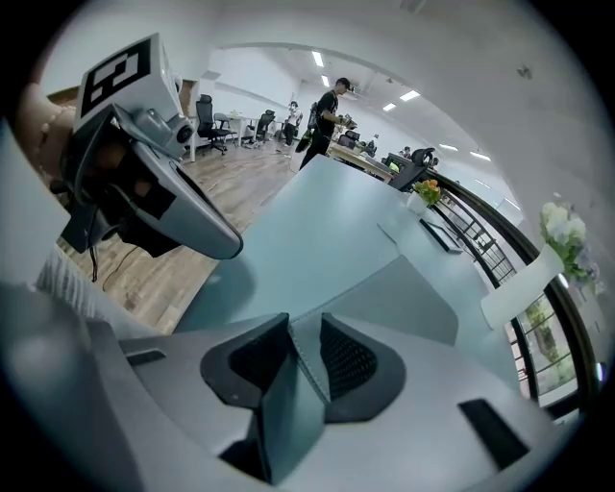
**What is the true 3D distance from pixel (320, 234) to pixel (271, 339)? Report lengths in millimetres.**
Approximately 152 mm.

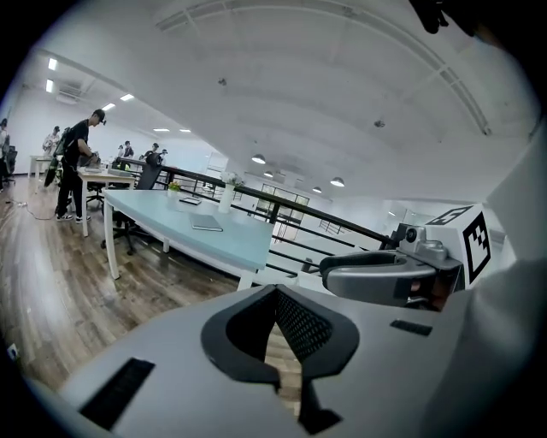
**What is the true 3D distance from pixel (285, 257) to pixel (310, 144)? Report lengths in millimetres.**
Approximately 3845 mm.

